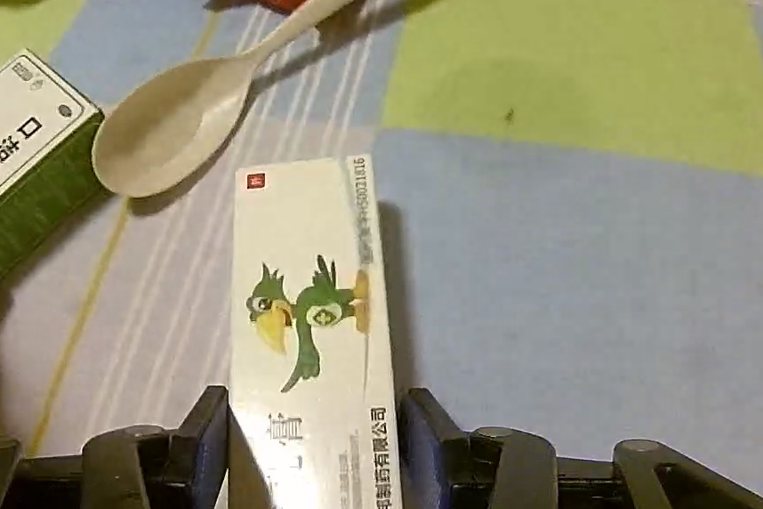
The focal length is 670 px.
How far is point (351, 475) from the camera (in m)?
0.129
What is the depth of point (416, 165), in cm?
21.6
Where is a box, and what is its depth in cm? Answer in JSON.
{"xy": [316, 489], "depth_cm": 12.8}
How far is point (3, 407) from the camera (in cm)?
19.5
